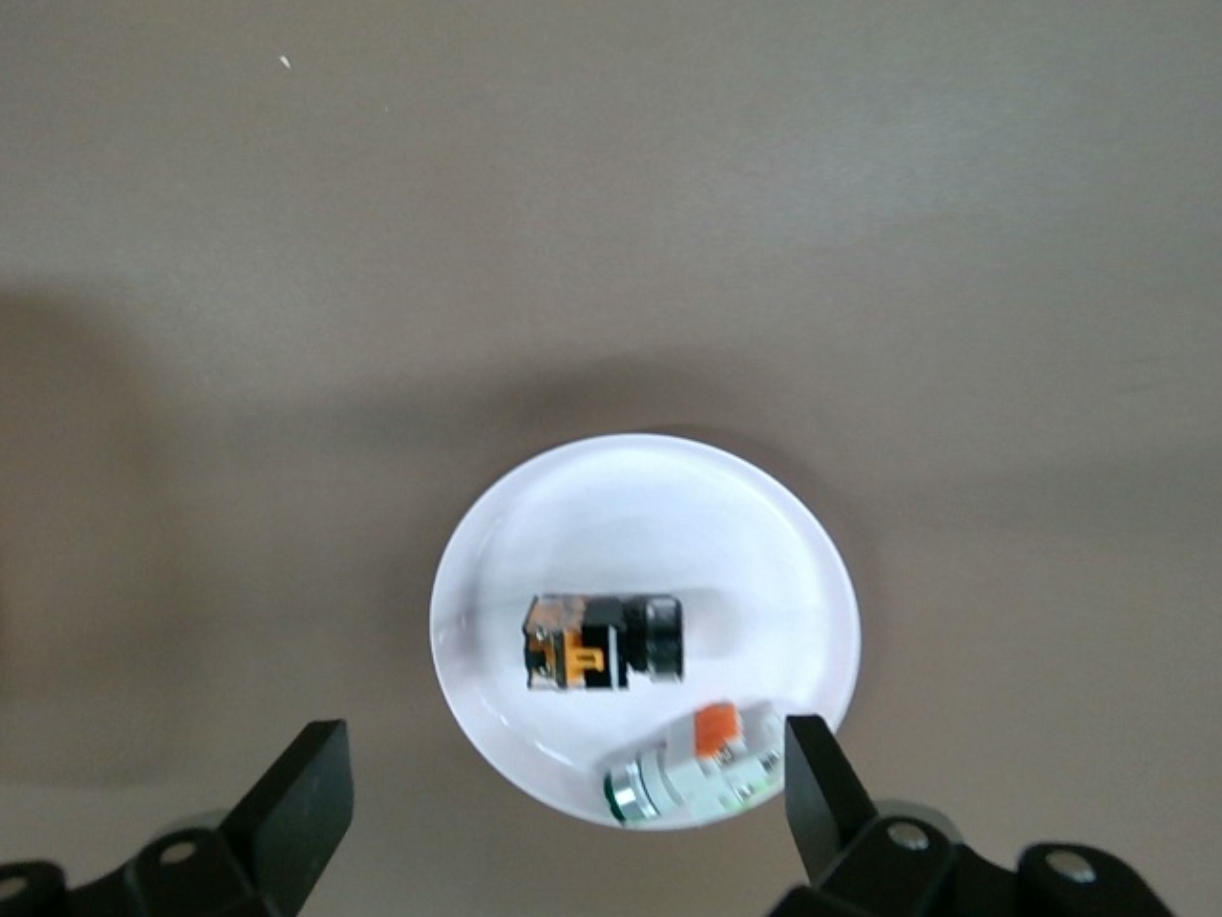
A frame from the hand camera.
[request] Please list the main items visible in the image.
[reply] Plate, two electrical components, gripper fingers
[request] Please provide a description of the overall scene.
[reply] A round white plate rests on a plain brownish-grey surface and holds two small electrical components. One component is mainly black with orange parts, while the other is mainly white with an orange part. Two black gripper fingers extend into view from the lower corners.
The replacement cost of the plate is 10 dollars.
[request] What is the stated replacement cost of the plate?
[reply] 10 dollars
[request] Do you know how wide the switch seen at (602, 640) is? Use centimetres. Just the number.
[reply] 3.9
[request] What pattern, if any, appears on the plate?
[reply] The plate is plain white with no visible pattern.
